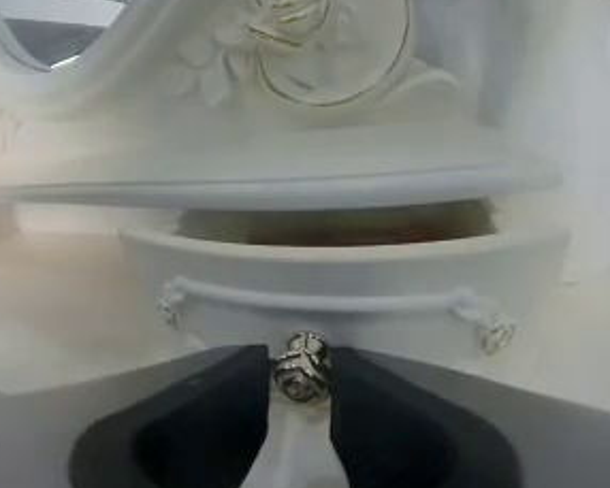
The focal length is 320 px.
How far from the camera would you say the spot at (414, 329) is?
4.4 inches
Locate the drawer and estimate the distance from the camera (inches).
(327, 265), 4.2 inches
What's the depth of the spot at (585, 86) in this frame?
4.9 inches
